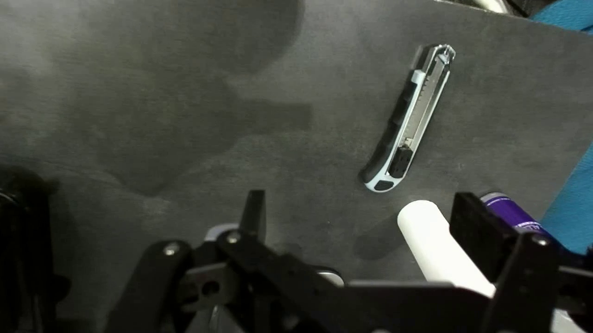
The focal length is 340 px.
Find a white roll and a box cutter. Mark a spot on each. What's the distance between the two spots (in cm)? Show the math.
White roll: at (445, 264), depth ≈ 33.4 cm
Box cutter: at (383, 172), depth ≈ 36.6 cm
Offset in the image plane ≈ 10.4 cm
Depth offset = 36.6 - 33.4 = 3.2 cm
Distance = √(offset in the image plane² + depth offset²) = √(10.4² + 3.2²) = 10.9 cm
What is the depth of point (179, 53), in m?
0.303
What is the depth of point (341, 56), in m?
0.317
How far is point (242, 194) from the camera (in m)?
0.384
